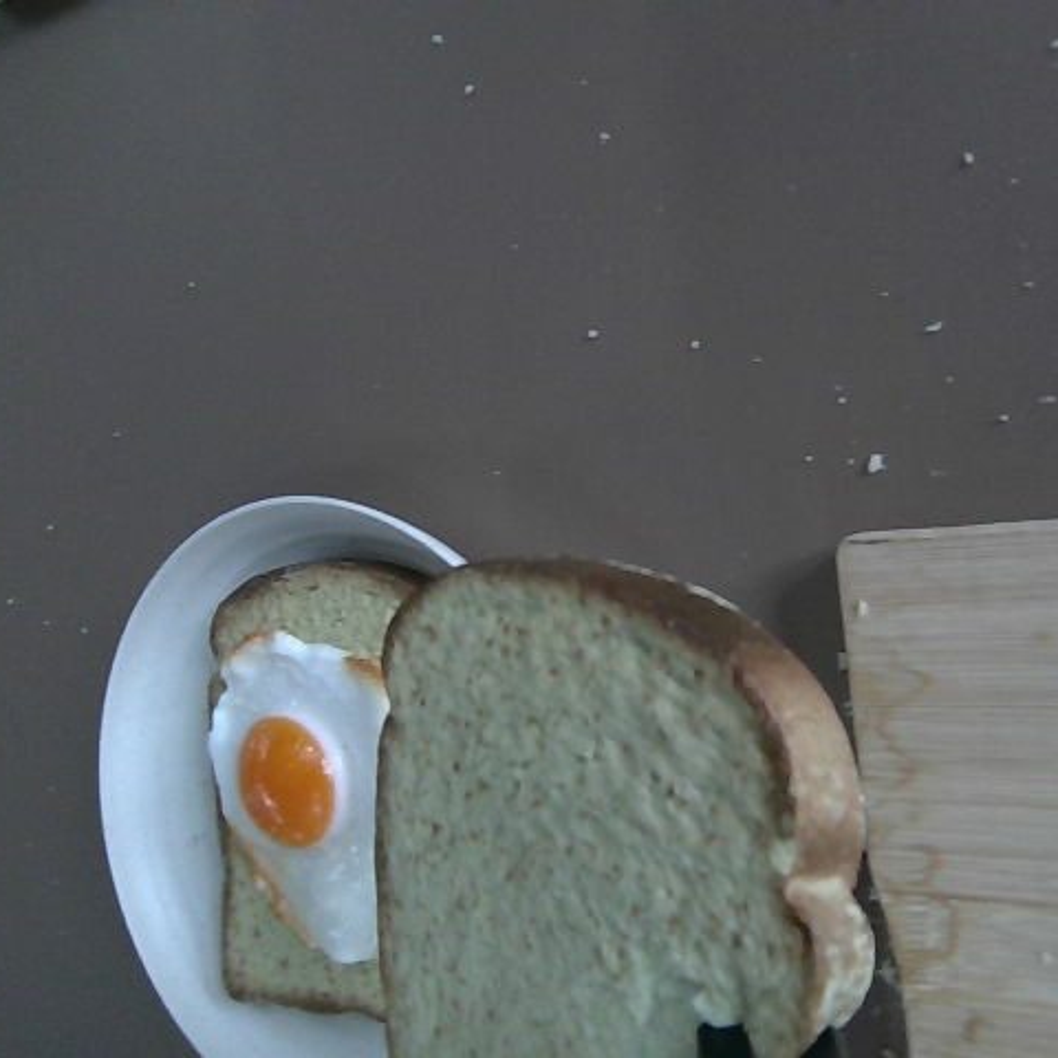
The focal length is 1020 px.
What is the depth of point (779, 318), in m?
0.269
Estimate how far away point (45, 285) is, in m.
0.402
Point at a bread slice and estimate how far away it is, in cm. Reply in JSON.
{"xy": [620, 803], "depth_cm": 17.2}
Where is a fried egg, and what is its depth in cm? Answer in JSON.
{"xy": [303, 710], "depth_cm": 29.5}
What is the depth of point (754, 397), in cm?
27.3
